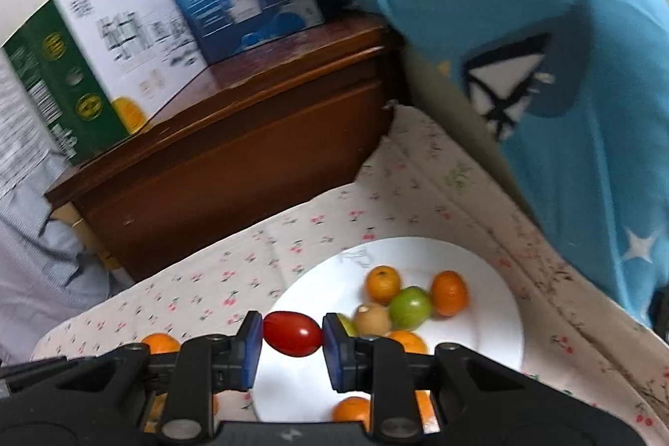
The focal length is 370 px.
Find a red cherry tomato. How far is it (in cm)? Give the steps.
Location: (292, 333)
Opposite edges: (293, 311), (293, 357)
Apparent span = 357 − 311 = 46 px
True span ≈ 1.9 cm
Depth = focal length × true span ÷ apparent span = 370 × 1.9 ÷ 46 = 15.3 cm
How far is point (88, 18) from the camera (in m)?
0.329
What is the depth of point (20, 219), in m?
0.565
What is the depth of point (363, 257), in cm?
32.7
